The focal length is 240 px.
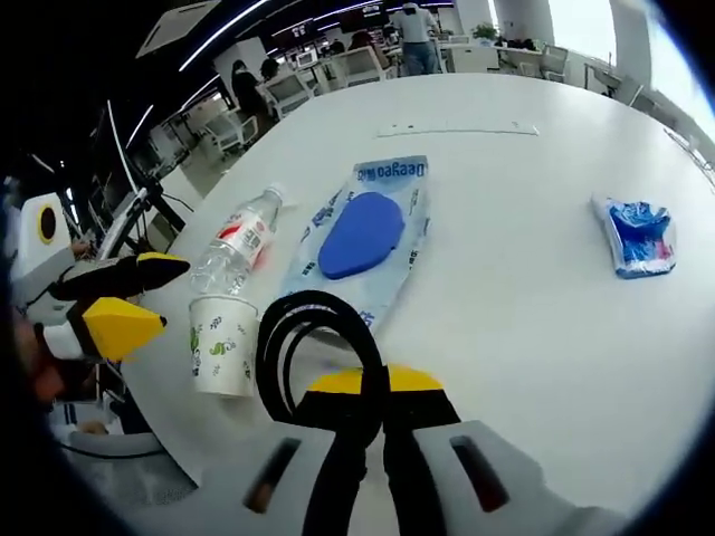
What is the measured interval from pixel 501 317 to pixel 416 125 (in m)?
0.37

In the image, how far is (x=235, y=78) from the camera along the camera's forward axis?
6.994 feet

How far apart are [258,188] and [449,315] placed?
39.6 cm

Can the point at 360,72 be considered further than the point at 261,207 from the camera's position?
Yes

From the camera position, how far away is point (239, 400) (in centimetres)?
16.4

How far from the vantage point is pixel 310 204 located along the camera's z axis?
0.31m

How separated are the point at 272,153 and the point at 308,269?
0.43 meters

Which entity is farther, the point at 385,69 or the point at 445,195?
the point at 385,69

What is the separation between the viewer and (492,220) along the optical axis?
209 mm

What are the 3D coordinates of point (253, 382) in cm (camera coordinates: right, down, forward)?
(-9.7, 10.2, 15.9)

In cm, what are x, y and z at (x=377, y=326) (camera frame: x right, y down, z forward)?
(0.5, 4.9, 16.8)

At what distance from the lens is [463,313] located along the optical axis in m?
0.17

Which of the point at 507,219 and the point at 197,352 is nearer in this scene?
the point at 197,352

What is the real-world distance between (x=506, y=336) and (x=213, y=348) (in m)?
0.22

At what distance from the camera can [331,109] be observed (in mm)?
603

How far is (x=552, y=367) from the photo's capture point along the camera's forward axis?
0.12 metres

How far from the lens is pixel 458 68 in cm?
196.2

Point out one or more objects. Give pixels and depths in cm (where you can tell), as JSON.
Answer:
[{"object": "cup", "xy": [221, 344], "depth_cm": 14.7}, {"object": "white table", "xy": [514, 335], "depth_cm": 14.3}, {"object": "coiled black cable", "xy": [294, 335]}]
